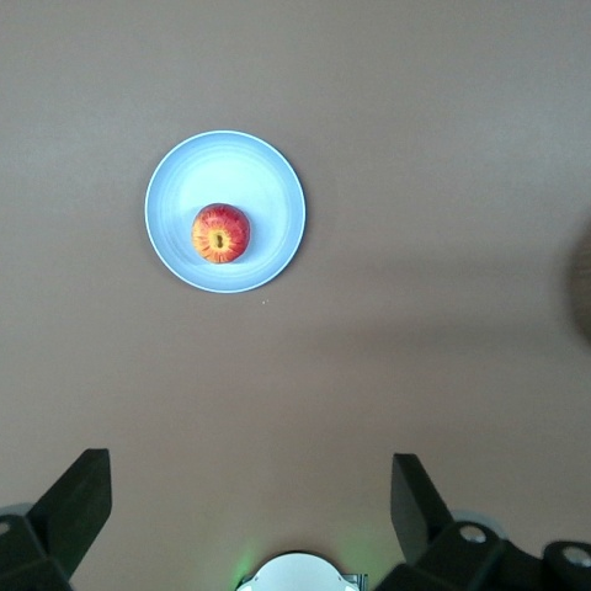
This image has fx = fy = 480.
Question: What is the separation between the fingertips and the apple located at (222,228)? Measure in cm.
Answer: approximately 42.0 cm

